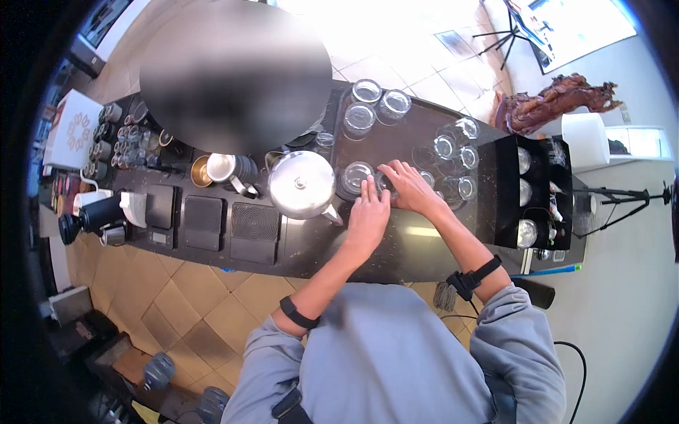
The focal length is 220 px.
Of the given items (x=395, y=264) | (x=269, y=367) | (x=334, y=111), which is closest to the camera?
(x=269, y=367)

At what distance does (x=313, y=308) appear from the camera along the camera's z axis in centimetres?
36.0

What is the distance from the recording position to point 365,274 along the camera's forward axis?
2.023 feet

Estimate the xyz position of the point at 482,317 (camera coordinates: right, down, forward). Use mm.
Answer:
(229, 189, 322)

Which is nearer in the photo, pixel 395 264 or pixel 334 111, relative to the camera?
pixel 334 111

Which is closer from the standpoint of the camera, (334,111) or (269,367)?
(269,367)

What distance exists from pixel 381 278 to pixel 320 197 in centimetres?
36.2

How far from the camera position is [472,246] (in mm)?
373

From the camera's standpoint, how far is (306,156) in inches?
14.30

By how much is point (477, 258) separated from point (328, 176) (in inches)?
12.67

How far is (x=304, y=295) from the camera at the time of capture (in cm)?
35.9

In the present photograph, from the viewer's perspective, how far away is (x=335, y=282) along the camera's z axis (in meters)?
0.382

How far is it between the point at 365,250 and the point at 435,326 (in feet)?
0.609

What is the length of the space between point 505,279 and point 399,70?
1.800 m

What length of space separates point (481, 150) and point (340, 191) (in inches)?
22.78

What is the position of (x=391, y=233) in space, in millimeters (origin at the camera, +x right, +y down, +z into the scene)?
(102, 58, 662)

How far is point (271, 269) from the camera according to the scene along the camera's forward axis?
21.89 inches

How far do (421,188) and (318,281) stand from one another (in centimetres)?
27.4

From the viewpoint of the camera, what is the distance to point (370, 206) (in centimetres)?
43.1

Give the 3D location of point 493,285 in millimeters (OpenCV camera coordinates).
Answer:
(260, 137, 345)

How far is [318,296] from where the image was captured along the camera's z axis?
36.7cm

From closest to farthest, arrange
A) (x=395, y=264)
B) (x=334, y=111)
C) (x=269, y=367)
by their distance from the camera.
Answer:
(x=269, y=367) → (x=334, y=111) → (x=395, y=264)
